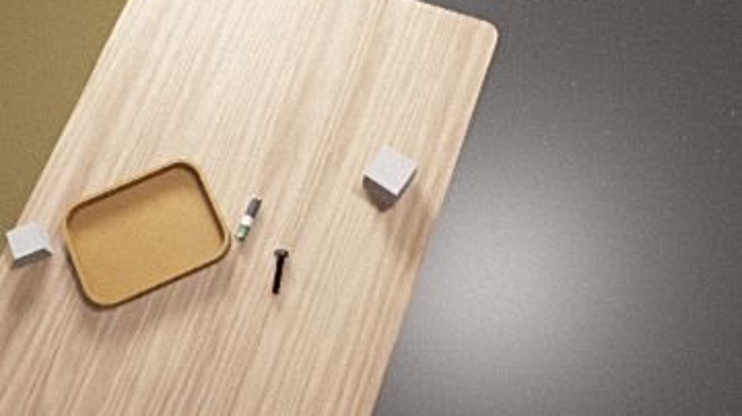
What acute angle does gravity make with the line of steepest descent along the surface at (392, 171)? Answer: 90 degrees
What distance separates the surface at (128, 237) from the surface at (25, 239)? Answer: 0.10 metres
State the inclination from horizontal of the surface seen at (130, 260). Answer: 0 degrees
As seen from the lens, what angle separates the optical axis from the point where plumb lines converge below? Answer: 19 degrees
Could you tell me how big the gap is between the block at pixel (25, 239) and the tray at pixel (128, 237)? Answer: 0.02 metres
